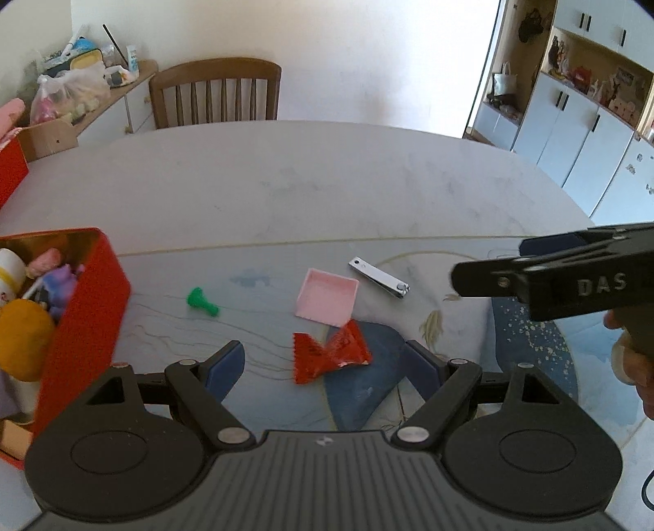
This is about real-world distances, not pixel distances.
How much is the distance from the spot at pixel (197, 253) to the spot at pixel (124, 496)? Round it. The distance from the spot at pixel (197, 253) to the spot at pixel (124, 496) is 10 in.
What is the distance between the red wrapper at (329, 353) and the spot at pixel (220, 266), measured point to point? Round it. The red wrapper at (329, 353) and the spot at pixel (220, 266) are 5 in apart.
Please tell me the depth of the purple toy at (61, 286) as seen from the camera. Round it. The photo places the purple toy at (61, 286) at a depth of 6 in.
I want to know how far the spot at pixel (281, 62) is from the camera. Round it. Seen from the camera, the spot at pixel (281, 62) lies at a depth of 35 in.
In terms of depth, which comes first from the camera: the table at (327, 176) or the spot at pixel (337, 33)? Comparing the table at (327, 176) with the spot at pixel (337, 33), the nearer to the camera is the table at (327, 176).
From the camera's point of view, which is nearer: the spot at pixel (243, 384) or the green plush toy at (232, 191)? No green plush toy in view, so I can't say.
